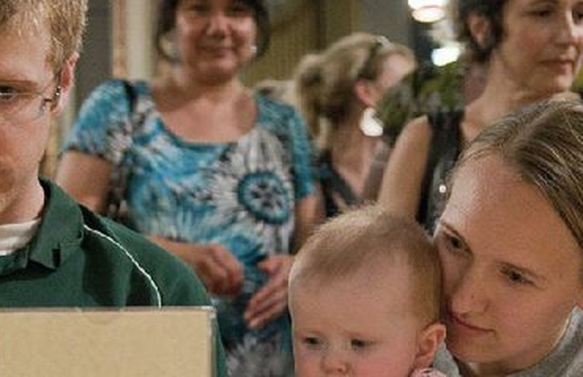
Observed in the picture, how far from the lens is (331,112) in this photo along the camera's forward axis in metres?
4.92

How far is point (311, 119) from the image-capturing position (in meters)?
4.98

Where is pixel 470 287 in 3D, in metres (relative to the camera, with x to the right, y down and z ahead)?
(0.20, 0.11, 1.76)

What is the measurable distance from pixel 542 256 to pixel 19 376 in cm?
76

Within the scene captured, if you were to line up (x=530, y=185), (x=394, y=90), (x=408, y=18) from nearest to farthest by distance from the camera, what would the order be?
(x=530, y=185) → (x=394, y=90) → (x=408, y=18)

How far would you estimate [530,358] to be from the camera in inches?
71.8

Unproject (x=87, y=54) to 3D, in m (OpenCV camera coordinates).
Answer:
(-2.33, -1.53, 17.53)

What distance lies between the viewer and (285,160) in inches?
141

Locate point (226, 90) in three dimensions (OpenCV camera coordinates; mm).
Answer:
(-152, -227, 3585)

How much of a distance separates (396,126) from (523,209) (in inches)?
61.9

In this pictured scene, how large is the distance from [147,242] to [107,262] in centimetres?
11

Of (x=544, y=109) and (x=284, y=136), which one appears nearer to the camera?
(x=544, y=109)

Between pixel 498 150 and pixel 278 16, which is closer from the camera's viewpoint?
pixel 498 150

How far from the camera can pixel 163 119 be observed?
3479 mm

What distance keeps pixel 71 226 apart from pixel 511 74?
1.28m

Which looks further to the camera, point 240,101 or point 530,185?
point 240,101

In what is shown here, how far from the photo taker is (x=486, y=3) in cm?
293

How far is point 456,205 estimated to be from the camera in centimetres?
180

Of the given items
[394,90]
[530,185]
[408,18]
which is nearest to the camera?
[530,185]

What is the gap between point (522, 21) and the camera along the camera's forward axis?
9.39ft

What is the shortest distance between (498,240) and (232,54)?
6.21ft

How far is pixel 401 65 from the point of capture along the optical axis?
4.79 metres

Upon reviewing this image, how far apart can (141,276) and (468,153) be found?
1.36ft
